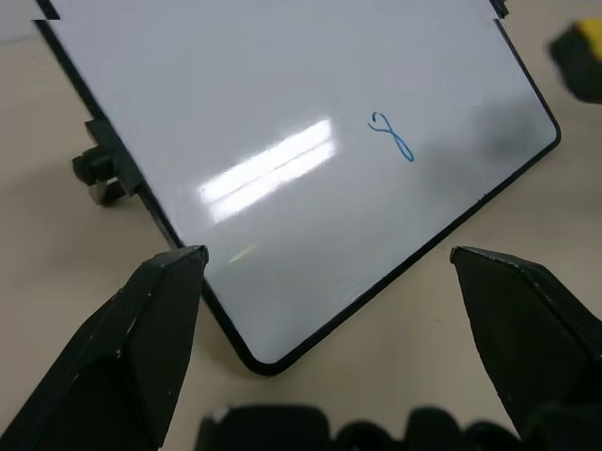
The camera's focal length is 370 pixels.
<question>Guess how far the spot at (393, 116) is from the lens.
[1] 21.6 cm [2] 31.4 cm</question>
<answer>1</answer>
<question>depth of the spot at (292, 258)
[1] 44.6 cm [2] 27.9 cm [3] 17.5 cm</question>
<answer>3</answer>
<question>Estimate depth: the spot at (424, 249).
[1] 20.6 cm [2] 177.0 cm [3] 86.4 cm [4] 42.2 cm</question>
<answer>1</answer>
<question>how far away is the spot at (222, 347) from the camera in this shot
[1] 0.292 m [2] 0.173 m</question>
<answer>2</answer>
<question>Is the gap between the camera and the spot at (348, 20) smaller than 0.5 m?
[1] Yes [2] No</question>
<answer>1</answer>
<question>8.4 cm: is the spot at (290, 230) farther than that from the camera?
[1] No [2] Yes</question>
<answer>2</answer>
